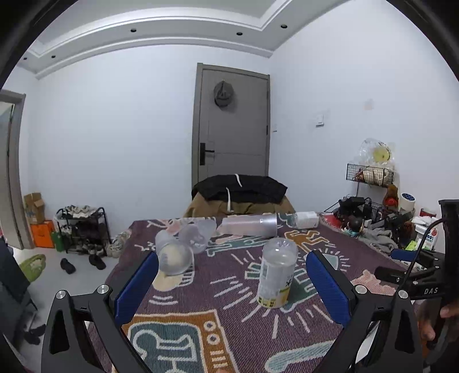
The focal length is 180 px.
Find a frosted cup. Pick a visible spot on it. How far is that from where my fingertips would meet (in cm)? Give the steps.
Where the fingertips would meet: at (230, 245), depth ~ 13.1 cm
Frosted cup: at (263, 225), depth ~ 56.4 cm
Forward = object depth - fingertip depth = 56.4 - 13.1 = 43.3 cm
Right of the fingertips ~ 10.6 cm
Down from the fingertips ~ 5.2 cm
Straight-line distance = sqrt(forward**2 + right**2 + down**2) = sqrt(43.3**2 + 10.6**2 + 5.2**2) = 44.9 cm
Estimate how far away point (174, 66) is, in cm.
145.1
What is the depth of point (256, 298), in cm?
31.2
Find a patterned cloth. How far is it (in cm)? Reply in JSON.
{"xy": [200, 320], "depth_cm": 24.9}
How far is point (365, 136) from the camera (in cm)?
79.0
